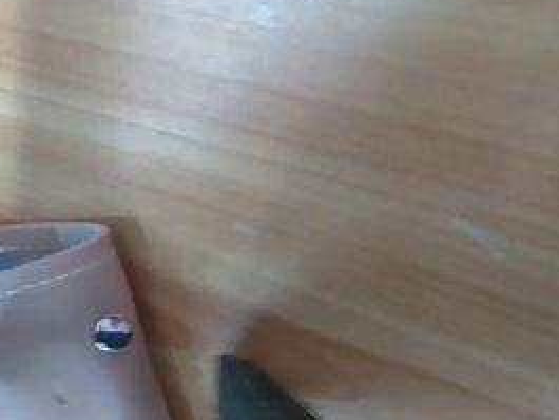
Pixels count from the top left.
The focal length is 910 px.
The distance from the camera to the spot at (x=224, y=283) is 14 cm.
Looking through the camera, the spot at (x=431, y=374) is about 14 cm away.
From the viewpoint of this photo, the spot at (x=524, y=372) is 13 cm away.
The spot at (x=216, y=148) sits 14 cm from the camera.
